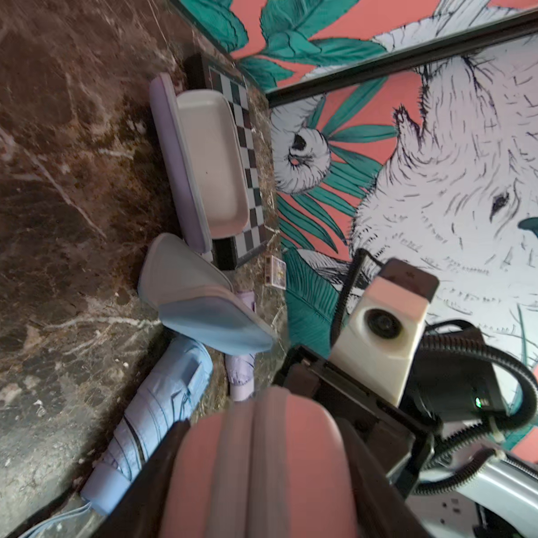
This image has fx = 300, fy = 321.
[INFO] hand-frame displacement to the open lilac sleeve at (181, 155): 7.4 cm left / 3.9 cm up / 25.5 cm forward
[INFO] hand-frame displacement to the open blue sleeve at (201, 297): 4.8 cm left / 6.1 cm down / 16.5 cm forward
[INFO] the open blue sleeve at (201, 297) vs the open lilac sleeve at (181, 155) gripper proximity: open blue sleeve
